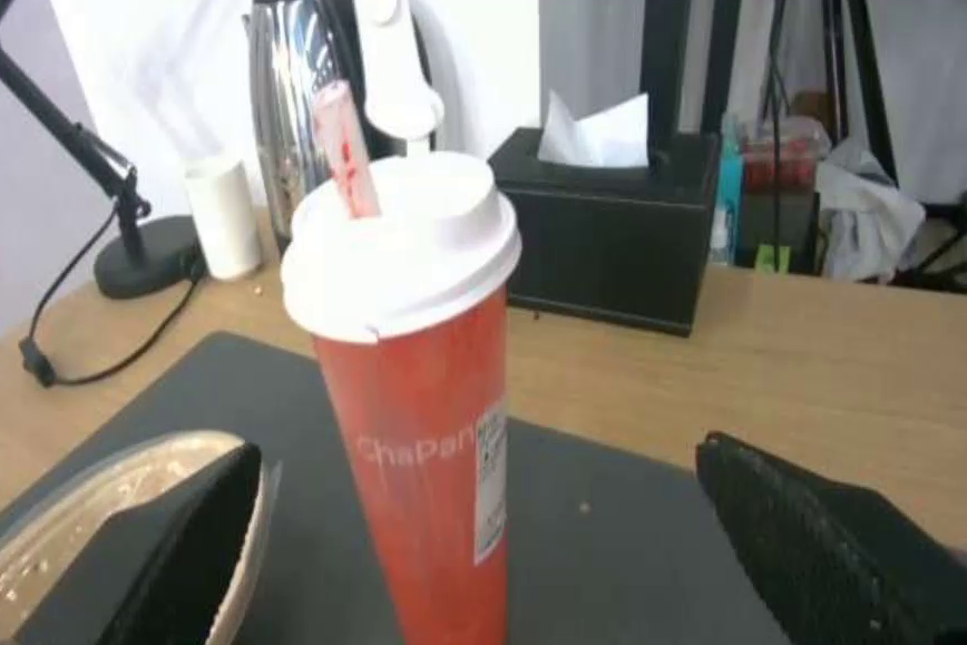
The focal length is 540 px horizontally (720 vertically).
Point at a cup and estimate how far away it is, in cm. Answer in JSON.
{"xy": [218, 189], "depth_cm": 59.1}
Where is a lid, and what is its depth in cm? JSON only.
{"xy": [393, 273], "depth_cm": 16.8}
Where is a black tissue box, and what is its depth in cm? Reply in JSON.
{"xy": [616, 240], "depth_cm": 45.5}
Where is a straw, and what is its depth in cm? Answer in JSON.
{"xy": [338, 128], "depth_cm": 15.5}
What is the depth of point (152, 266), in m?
0.66
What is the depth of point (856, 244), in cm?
151.3
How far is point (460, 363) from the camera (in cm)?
18.8
